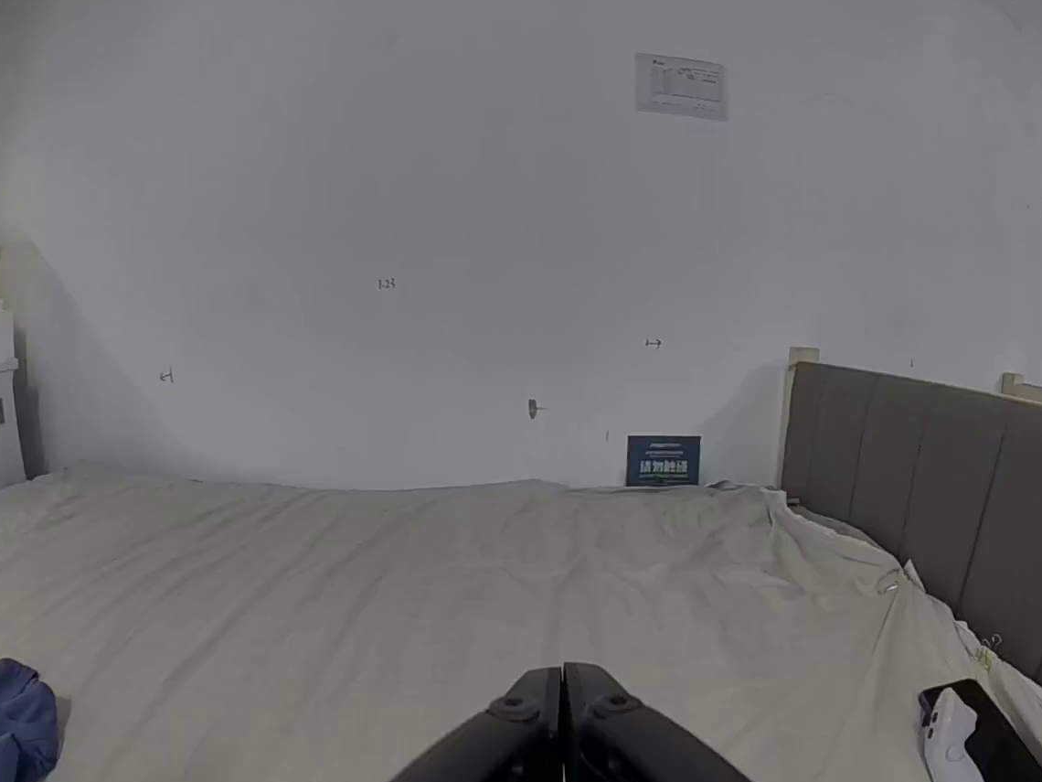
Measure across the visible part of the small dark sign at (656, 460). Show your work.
True size ≈ 17.5 cm
Edges: (627, 460), (698, 461)
Size in pixels = sqrt((698 - 627)^2 + (461 - 460)^2) = 71 px
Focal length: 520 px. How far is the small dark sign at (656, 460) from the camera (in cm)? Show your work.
Distance from the camera = focal length * true size / size in pixels = 520 * 17.5 / 71 = 128.2 cm
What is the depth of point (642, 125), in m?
1.047
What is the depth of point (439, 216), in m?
1.067
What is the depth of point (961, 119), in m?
1.054
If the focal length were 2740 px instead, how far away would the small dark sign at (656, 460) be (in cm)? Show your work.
Distance from the camera = focal length * true size / size in pixels = 2740 * 17.5 / 71 = 675.4 cm
